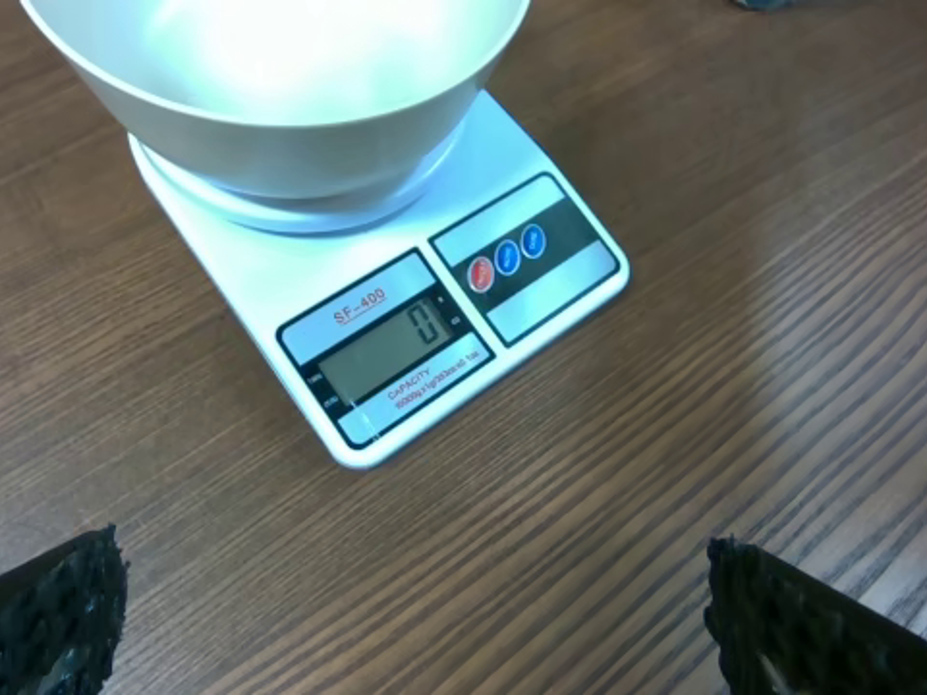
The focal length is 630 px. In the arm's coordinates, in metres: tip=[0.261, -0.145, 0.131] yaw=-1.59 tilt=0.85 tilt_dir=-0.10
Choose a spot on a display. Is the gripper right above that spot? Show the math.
Display: pixel (375, 358)
Where the gripper would land: (390, 593)
Error right in the picture ≈ -0.009 m
Error up in the picture ≈ 0.083 m
Picture right, in the arm's axes = (cos(yaw), sin(yaw)) = (cos(-1.59), sin(-1.59)) = (-0.019, -1.000)
Picture up, in the arm's axes = (-sin(yaw), cos(yaw)) = (1.000, -0.019)
Move = error right × picture right + error up × picture up = -0.009 × (-0.019, -1.000) + 0.083 × (1.000, -0.019) = (0.083, 0.007) m
Goal = tip + move = (0.261, -0.145) + (0.083, 0.007) = (0.344, -0.138) m
Length of the move = √(0.083² + 0.007²) = 0.083 m
Lined up (within 0.02 m)? 0.083 ≥ 0.02, so no
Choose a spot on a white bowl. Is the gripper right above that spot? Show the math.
White bowl: pixel (294, 95)
Where the gripper would land: (390, 593)
Error right in the picture ≈ -0.048 m
Error up in the picture ≈ 0.189 m
Picture right, in the arm's axes = (cos(yaw), sin(yaw)) = (cos(-1.59), sin(-1.59)) = (-0.019, -1.000)
Picture up, in the arm's axes = (-sin(yaw), cos(yaw)) = (1.000, -0.019)
Move = error right × picture right + error up × picture up = -0.048 × (-0.019, -1.000) + 0.189 × (1.000, -0.019) = (0.190, 0.044) m
Goal = tip + move = (0.261, -0.145) + (0.190, 0.044) = (0.451, -0.101) m
Length of the move = √(0.190² + 0.044²) = 0.195 m
Lined up (within 0.02 m)? 0.195 ≥ 0.02, so no
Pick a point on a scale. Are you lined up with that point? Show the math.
Scale: pixel (396, 309)
Where the gripper would land: (390, 593)
Error right in the picture ≈ -0.001 m
Error up in the picture ≈ 0.103 m
Picture right, in the arm's axes = (cos(yaw), sin(yaw)) = (cos(-1.59), sin(-1.59)) = (-0.019, -1.000)
Picture up, in the arm's axes = (-sin(yaw), cos(yaw)) = (1.000, -0.019)
Move = error right × picture right + error up × picture up = -0.001 × (-0.019, -1.000) + 0.103 × (1.000, -0.019) = (0.103, -0.001) m
Goal = tip + move = (0.261, -0.145) + (0.103, -0.001) = (0.364, -0.146) m
Length of the move = √(0.103² + (-0.001)²) = 0.103 m
Lined up (within 0.02 m)? 0.103 ≥ 0.02, so no
